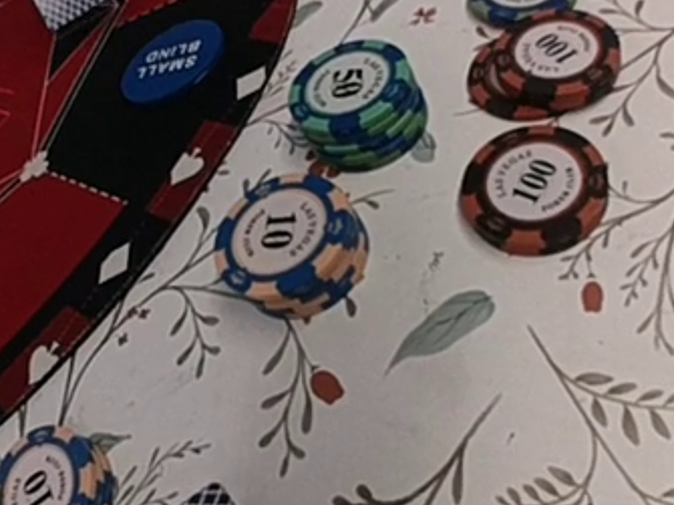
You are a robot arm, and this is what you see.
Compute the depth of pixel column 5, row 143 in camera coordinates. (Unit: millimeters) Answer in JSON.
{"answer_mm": 298}
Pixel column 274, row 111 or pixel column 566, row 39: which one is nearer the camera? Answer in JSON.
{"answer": "pixel column 566, row 39"}
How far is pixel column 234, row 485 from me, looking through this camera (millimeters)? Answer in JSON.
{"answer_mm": 165}
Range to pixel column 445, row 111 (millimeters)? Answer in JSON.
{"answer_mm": 210}
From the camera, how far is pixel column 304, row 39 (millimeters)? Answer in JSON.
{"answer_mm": 257}
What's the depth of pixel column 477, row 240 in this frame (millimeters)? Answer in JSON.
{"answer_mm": 180}
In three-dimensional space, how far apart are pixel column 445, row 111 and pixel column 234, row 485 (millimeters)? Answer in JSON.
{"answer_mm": 127}
